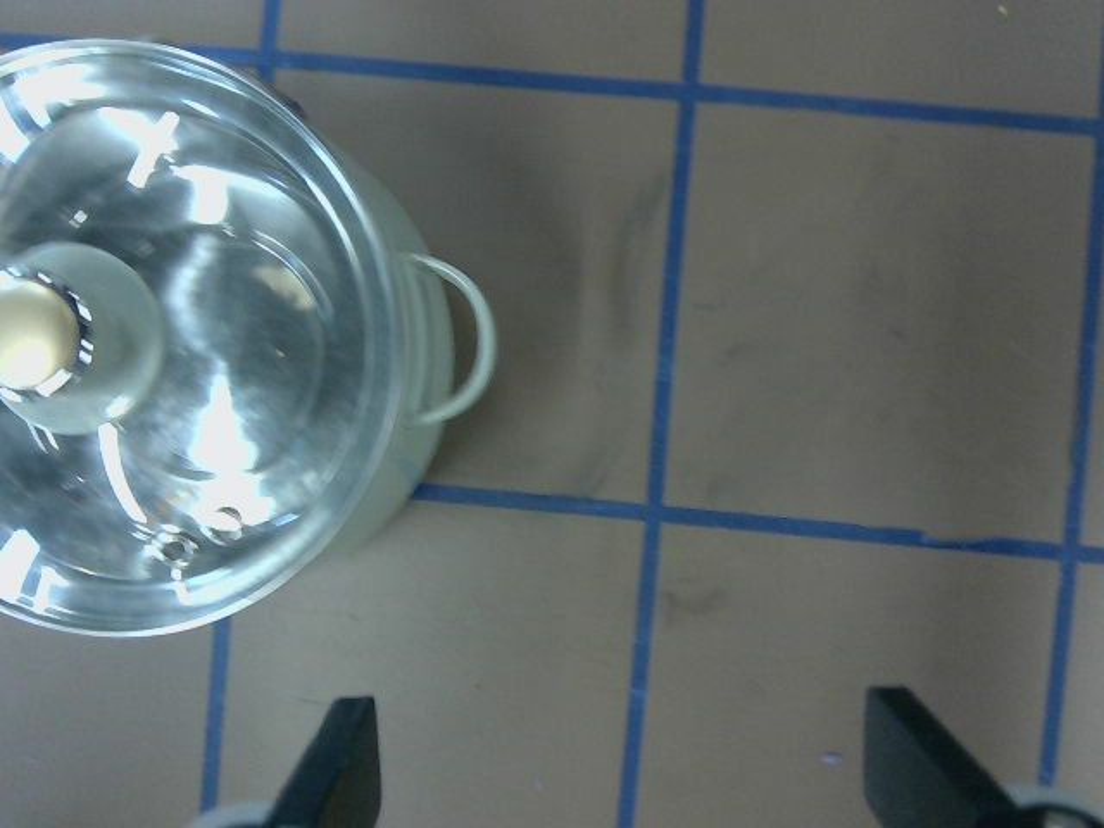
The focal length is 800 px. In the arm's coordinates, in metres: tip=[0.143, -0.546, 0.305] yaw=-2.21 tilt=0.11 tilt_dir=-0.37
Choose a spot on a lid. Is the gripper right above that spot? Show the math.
Lid: at (200, 340)
Where the gripper would land: (594, 519)
Error right in the picture ≈ -0.171 m
Error up in the picture ≈ 0.094 m
Picture right, in the arm's axes = (cos(yaw), sin(yaw)) = (cos(-2.21), sin(-2.21)) = (-0.597, -0.803)
Picture up, in the arm's axes = (-sin(yaw), cos(yaw)) = (0.803, -0.597)
Move = error right × picture right + error up × picture up = -0.171 × (-0.597, -0.803) + 0.094 × (0.803, -0.597) = (0.178, 0.081) m
Target = tip + move = (0.143, -0.546) + (0.178, 0.081) = (0.321, -0.465) m
Distance to move = √(0.178² + 0.081²) = 0.196 m
Lined up (within 0.02 m)? 0.196 ≥ 0.02, so no
